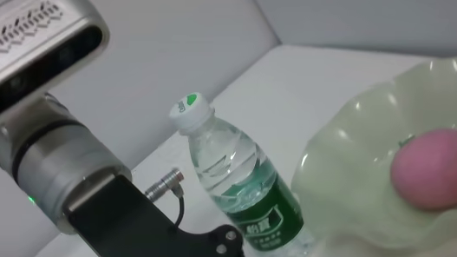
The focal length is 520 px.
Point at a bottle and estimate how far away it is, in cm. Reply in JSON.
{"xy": [239, 188], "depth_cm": 42.5}
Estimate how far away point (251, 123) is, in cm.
72.7
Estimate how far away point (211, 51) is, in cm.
85.0
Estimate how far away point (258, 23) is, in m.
0.86
